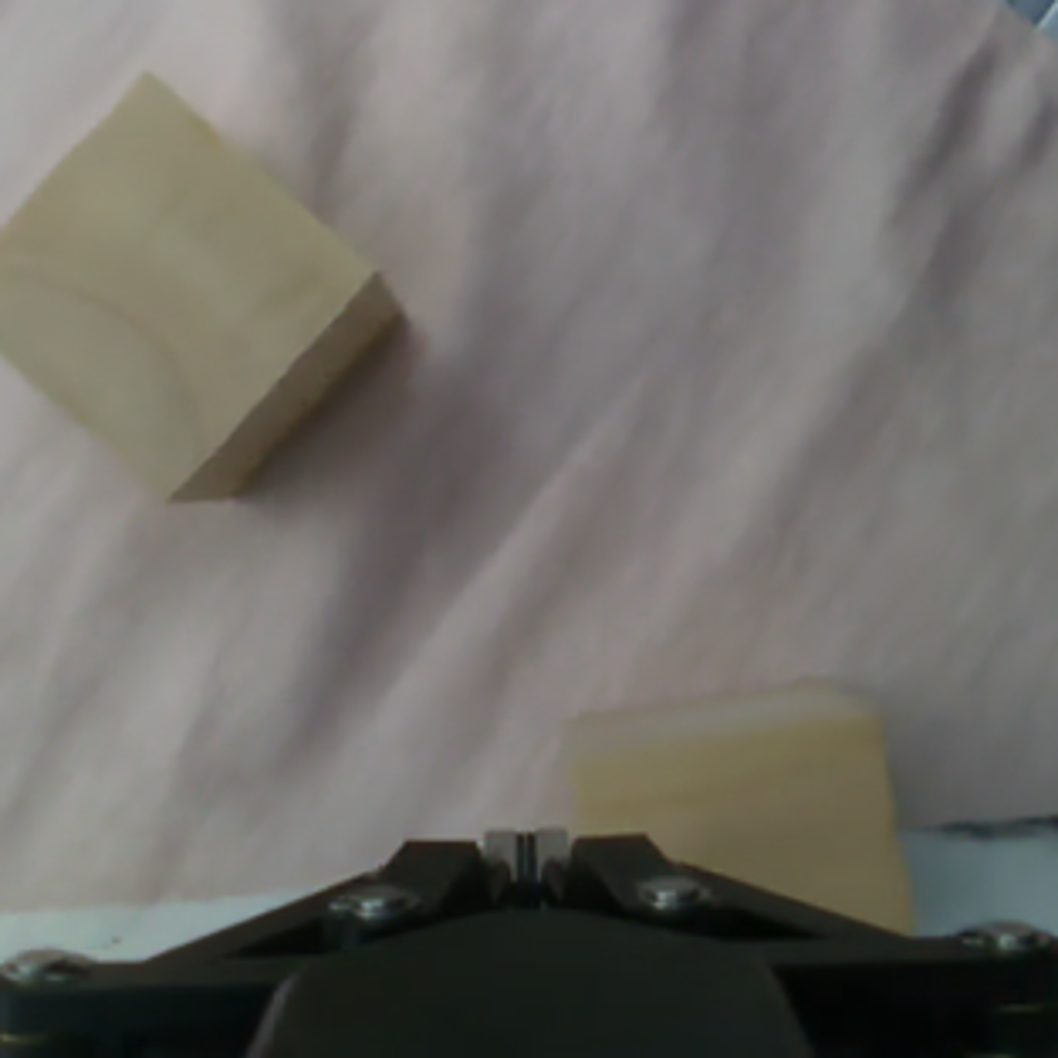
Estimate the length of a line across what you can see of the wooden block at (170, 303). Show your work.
Actual size ≈ 5.8 cm
Edges: (72, 411), (278, 187)
Size in the image = √((278 - 72)² + (411 - 187)²) = 304 px
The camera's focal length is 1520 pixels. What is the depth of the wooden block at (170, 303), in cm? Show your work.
Distance from the camera = focal length · actual size / size in the image = 1520 · 5.8 / 304 = 29.0 cm
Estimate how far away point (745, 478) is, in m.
0.352
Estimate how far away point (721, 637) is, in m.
0.351
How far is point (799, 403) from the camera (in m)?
0.352
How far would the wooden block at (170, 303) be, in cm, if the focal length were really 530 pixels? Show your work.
Distance from the camera = focal length · actual size / size in the image = 530 · 5.8 / 304 = 10.1 cm
